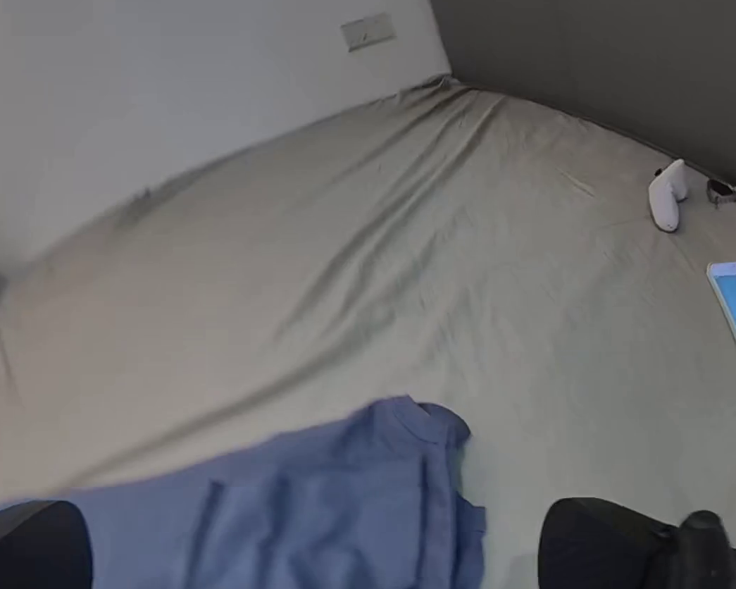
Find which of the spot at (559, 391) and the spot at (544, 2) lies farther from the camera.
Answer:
The spot at (544, 2)
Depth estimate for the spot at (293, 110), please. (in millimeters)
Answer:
1329 millimetres
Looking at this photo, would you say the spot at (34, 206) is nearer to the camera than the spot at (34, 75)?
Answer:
Nope
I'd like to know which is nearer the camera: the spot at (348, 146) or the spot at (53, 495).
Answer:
The spot at (53, 495)
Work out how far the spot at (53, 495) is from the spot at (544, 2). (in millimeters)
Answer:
1164 millimetres
